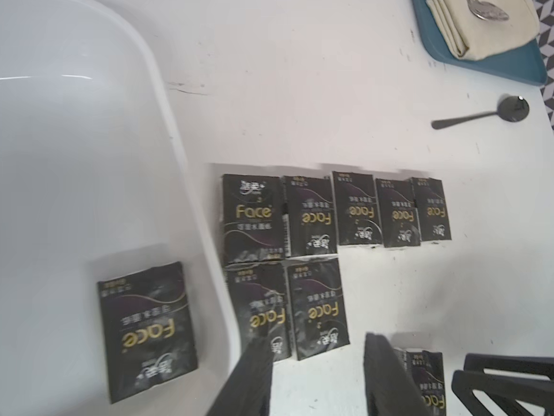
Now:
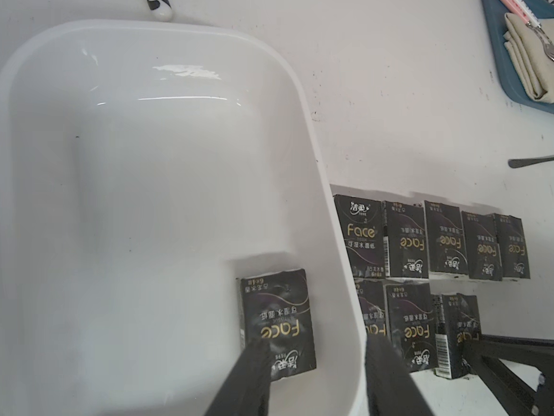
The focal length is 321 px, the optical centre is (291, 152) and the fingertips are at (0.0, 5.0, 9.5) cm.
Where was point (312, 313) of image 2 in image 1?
[192, 309]
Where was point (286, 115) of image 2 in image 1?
[141, 89]
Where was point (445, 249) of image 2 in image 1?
[355, 221]
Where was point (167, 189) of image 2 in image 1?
out of view
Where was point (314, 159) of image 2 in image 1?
[169, 136]
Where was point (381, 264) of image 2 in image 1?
[279, 244]
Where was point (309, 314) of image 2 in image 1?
[187, 310]
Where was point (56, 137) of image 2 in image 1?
out of view
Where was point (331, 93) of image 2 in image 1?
[221, 63]
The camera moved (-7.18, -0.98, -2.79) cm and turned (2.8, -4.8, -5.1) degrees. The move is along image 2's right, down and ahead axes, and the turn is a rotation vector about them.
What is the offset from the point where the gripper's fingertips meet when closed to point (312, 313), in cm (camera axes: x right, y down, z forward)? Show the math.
In image 1: (192, 309)
Lens distortion: small
Corrected for the turn = (192, 309) rotated by (-2.8, 4.8, 5.1) degrees = (205, 316)
Parallax in x = 205 - 312 = -107 px
Pixels from centre = 205 - 291 = -86 px
Depth = (focal length * move right - pixels from centre * move ahead) / parallax = (321 * (-7.18) - (-86) * (-2.79)) / (-107) = (-2304.78 - 239.94) / (-107) = -2544.72 / (-107) = 23.8 cm
Right of the camera: about 1.5 cm
Down from the camera: about 11.1 cm
Offset = (right, down, depth) - fingertips = (1.5, 11.1, 23.8) - (0.0, 5.0, 9.5) = (1.5, 6.1, 14.3) cm
Between the fingers? no
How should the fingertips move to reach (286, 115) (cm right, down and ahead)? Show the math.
In image 1: (141, 89)
Lens distortion: small
Corrected for the turn = (141, 89) rotated by (-2.8, 4.8, 5.1) degrees = (179, 96)
Parallax in x = 179 - 286 = -107 px
Pixels from centre = 179 - 291 = -112 px
Depth = (focal length * move right - pixels from centre * move ahead) / parallax = (321 * (-7.18) - (-112) * (-2.79)) / (-107) = (-2304.78 - 312.48) / (-107) = -2617.26 / (-107) = 24.5 cm
Right of the camera: about -0.4 cm
Down from the camera: about -2.6 cm
Offset = (right, down, depth) - fingertips = (-0.4, -2.6, 24.5) - (0.0, 5.0, 9.5) = (-0.4, -7.6, 15.0) cm
Between the fingers? no
